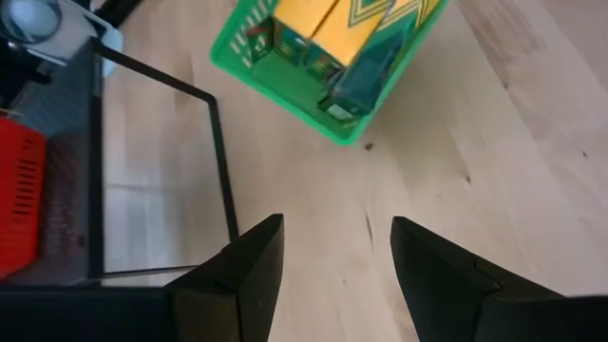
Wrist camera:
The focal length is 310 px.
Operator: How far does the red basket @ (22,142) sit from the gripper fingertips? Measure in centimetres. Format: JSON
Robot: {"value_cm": 30.5}
